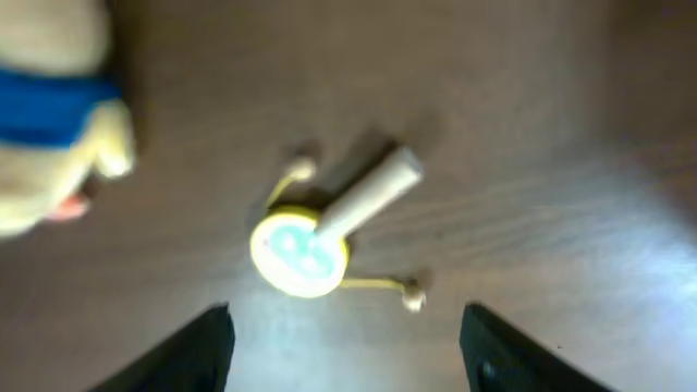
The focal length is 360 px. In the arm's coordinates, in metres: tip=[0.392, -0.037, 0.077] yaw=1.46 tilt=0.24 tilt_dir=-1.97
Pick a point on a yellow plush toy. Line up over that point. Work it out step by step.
Yellow plush toy: pixel (66, 132)
Going straight down, the gripper lands at: (387, 203)
Error right in the picture ≈ -0.134 m
Error up in the picture ≈ 0.034 m
Picture right, in the arm's axes = (cos(yaw), sin(yaw)) = (cos(1.46), sin(1.46)) = (0.111, 0.994)
Picture up, in the arm's axes = (-sin(yaw), cos(yaw)) = (-0.994, 0.111)
Move = error right * picture right + error up * picture up = -0.134 * (0.111, 0.994) + 0.034 * (-0.994, 0.111) = (-0.049, -0.129) m
Target = tip + move = (0.392, -0.037) + (-0.049, -0.129) = (0.343, -0.166) m
Length of the move = sqrt((-0.049)^2 + (-0.129)^2) = 0.138 m
Already lined up (within 0.02 m)? 0.138 >= 0.02, so no
